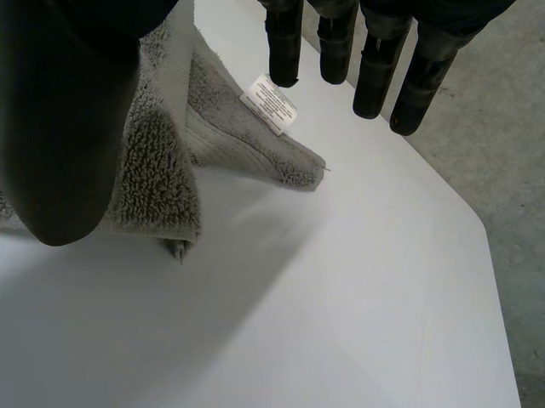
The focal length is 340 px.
[request] The towel — depth? Roughly is fine.
[reply] ~25 cm
[request] What's the grasp width for the white label? Roughly is fine.
[reply] ~3 cm
[request] Estimate the distance from the camera to the white label. Roughly is fine.
[reply] ~29 cm
[request] how big is the white label lengthwise
Roughly is fine.
[reply] ~5 cm
